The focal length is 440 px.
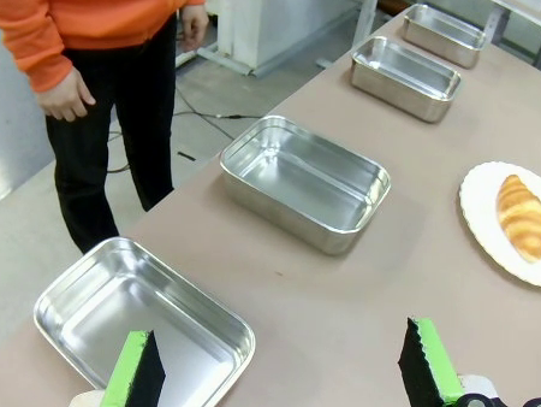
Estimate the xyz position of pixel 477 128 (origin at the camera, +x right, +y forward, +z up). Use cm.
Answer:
(36.1, 69.5, 13.2)

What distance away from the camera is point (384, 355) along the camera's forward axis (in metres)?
0.413

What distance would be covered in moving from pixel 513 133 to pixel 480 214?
27.0 cm

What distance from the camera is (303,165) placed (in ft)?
1.856

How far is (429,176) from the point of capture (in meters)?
0.597

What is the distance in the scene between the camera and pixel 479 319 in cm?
45.1

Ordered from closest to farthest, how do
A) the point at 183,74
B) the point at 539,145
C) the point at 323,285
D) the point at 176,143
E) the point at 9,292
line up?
1. the point at 323,285
2. the point at 539,145
3. the point at 9,292
4. the point at 176,143
5. the point at 183,74

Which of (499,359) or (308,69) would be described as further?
(308,69)

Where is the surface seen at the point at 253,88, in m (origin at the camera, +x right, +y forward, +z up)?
(-0.084, 2.150, 0.580)

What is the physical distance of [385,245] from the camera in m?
0.507

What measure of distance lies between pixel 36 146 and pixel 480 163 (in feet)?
5.663

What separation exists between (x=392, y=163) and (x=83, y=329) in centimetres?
45.6

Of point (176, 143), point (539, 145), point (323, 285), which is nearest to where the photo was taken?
point (323, 285)

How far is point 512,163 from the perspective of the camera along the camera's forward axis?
646 mm

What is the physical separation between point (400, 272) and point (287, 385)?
7.45 inches

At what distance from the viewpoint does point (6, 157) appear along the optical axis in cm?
163.7

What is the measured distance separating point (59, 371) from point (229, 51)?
2.054 meters

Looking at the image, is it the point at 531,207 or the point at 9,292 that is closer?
the point at 531,207

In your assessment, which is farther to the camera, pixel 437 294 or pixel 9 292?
pixel 9 292

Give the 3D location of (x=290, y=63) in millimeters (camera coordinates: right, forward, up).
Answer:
(115, 2344, 779)

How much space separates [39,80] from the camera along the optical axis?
0.675 meters

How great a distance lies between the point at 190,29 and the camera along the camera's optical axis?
894mm

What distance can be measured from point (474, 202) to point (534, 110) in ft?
1.301
